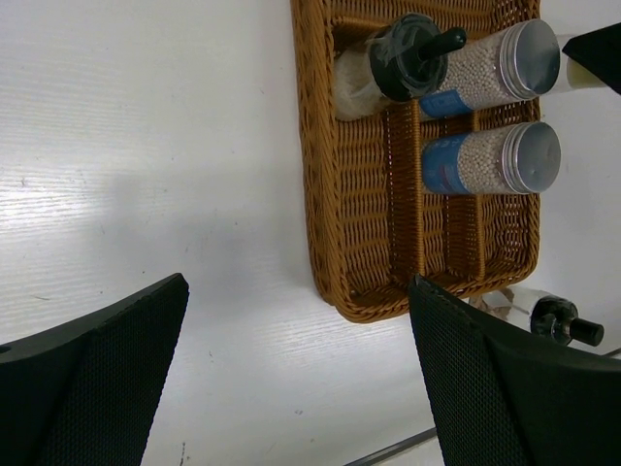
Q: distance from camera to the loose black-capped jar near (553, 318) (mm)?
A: Maybe 420 mm.
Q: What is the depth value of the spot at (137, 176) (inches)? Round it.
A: That's 12 in.
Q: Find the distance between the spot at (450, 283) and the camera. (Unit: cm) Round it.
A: The spot at (450, 283) sits about 43 cm away.
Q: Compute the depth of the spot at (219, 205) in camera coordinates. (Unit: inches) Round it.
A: Around 14 in.
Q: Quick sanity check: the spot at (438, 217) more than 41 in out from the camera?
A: No
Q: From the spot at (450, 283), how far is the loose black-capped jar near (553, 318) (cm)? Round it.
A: Somewhere around 12 cm.
